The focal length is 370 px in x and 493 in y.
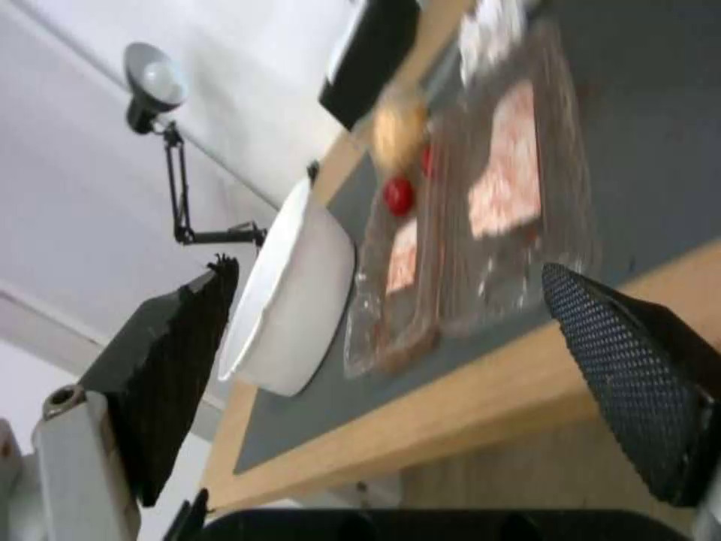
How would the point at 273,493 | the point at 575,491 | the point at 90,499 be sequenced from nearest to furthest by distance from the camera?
the point at 90,499
the point at 273,493
the point at 575,491

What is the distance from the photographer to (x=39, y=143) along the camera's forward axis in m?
0.999

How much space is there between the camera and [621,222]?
0.633 feet

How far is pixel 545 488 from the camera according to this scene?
3.349ft

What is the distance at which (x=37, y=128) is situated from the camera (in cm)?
99.6

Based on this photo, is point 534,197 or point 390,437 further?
point 390,437

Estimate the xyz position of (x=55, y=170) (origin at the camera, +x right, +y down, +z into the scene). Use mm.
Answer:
(-862, -212, 1018)

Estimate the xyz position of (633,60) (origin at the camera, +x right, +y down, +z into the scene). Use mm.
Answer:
(167, -98, 225)

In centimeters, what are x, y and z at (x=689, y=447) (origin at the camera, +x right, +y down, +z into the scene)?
(6.1, 2.5, 6.9)

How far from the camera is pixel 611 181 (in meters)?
0.206

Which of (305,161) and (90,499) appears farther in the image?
(305,161)

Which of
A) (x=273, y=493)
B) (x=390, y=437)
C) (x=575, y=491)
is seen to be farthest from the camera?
(x=575, y=491)

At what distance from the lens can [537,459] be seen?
107.0 centimetres

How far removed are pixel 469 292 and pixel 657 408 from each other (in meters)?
0.192

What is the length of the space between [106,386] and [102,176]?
1.250m

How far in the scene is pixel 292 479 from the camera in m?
0.405

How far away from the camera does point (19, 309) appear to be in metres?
0.958

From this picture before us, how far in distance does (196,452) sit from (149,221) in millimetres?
555

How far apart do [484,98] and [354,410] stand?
0.251 m

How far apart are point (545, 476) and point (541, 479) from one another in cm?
1.3

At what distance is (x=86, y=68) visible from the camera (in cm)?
104.6

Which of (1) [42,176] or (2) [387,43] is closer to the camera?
(2) [387,43]

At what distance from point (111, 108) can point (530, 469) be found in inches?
57.97
